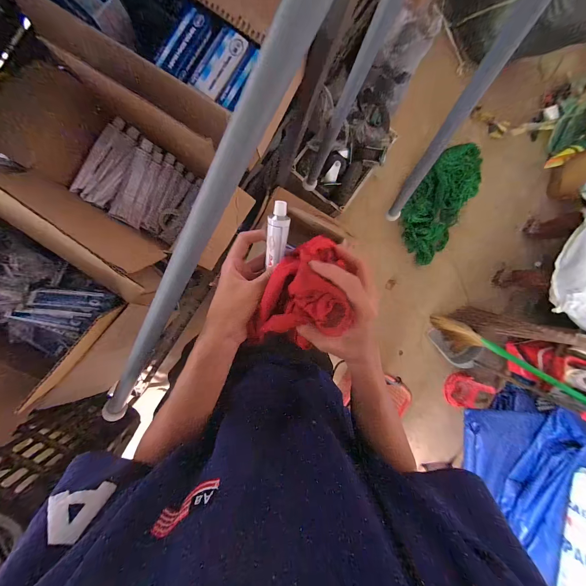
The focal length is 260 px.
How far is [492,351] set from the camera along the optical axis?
145.4 cm

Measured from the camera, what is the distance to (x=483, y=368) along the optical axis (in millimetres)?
1500

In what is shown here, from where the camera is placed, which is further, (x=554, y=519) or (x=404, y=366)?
(x=404, y=366)

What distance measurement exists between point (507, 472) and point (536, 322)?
715 millimetres

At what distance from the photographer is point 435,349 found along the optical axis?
157.5 centimetres

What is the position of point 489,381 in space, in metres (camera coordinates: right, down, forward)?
(1.134, 0.513, 1.494)

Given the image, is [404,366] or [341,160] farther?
[404,366]

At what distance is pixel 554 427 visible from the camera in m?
1.026

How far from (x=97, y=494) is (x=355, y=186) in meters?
1.279

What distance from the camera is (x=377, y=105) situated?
1136 mm

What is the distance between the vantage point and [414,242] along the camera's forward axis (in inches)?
55.08

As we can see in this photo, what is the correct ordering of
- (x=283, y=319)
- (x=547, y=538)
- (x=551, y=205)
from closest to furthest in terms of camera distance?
(x=283, y=319)
(x=547, y=538)
(x=551, y=205)

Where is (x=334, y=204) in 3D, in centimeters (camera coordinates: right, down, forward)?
(20.1, -42.5, 123.8)

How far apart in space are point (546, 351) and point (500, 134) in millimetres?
1174

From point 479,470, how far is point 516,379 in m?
0.610

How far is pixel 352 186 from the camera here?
3.971 feet

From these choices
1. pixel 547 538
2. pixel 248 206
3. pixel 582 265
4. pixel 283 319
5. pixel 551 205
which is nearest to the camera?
pixel 283 319

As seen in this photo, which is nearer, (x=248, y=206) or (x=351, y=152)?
(x=248, y=206)

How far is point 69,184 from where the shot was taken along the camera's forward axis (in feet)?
1.426

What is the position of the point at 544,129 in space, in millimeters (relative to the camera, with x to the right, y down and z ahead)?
(1477, -962, 1519)

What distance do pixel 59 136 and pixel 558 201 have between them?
214.2 cm

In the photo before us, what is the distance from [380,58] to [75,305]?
144.1 cm

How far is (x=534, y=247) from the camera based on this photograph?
1500 millimetres
